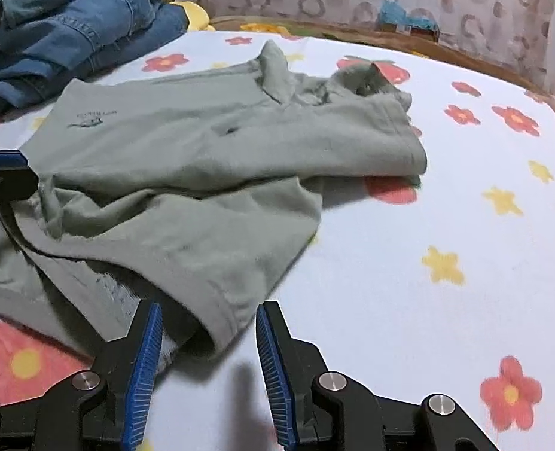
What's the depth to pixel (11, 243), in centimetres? About 16.2 centimetres.
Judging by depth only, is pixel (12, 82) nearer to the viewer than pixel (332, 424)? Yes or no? No
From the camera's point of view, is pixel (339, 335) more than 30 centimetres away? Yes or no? No
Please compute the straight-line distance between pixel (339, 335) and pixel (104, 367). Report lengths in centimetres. Estimated: 10.0 centimetres.
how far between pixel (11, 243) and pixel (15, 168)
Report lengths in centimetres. About 4.3 centimetres.
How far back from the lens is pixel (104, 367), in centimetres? It's about 8.0 centimetres away.
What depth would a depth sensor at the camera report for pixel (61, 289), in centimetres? Somewhere near 13.5 centimetres.
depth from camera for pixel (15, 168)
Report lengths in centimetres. 15.0 centimetres.
